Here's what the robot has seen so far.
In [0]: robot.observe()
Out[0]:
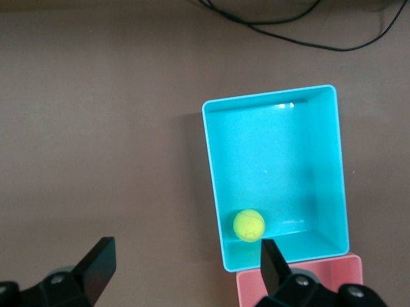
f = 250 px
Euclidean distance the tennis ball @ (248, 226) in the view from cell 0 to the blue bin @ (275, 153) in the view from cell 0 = 168 mm
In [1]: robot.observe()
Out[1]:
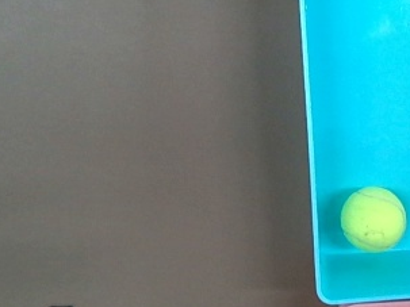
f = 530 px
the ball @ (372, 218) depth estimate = 511 mm
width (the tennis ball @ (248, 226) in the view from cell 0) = 66 mm
